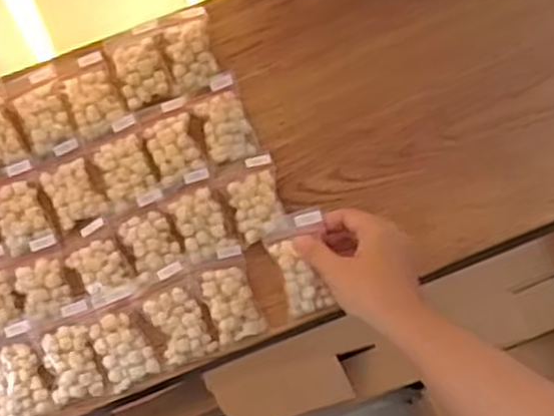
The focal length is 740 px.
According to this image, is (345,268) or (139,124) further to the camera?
(139,124)

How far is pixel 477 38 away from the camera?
2.232 ft

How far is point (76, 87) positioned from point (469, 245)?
1.141ft

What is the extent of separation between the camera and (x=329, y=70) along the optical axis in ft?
2.159

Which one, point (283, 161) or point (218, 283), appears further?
point (283, 161)

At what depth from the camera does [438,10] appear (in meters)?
0.684

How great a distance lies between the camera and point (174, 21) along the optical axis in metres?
0.657

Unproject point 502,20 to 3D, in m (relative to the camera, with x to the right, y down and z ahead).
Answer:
(0.191, -0.156, 0.684)

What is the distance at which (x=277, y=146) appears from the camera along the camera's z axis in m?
0.634

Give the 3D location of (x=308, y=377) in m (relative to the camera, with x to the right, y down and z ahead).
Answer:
(0.041, 0.229, 0.986)

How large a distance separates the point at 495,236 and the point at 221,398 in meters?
0.466

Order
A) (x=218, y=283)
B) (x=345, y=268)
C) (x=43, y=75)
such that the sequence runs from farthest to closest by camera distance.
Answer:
(x=43, y=75) → (x=218, y=283) → (x=345, y=268)

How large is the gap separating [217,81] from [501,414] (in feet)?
1.187

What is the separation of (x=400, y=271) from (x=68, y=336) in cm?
25.4

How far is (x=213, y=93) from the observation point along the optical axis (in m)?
0.635

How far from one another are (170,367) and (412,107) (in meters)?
0.300

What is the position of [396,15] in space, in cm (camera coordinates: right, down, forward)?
(10.0, -16.2, 67.9)

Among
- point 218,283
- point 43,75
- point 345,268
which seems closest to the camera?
point 345,268

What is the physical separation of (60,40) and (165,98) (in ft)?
0.428

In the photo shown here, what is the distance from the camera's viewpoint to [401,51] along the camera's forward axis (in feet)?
2.207

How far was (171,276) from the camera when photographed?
56.9 centimetres

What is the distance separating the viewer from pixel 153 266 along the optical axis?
0.579 m

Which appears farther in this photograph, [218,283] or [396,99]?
[396,99]
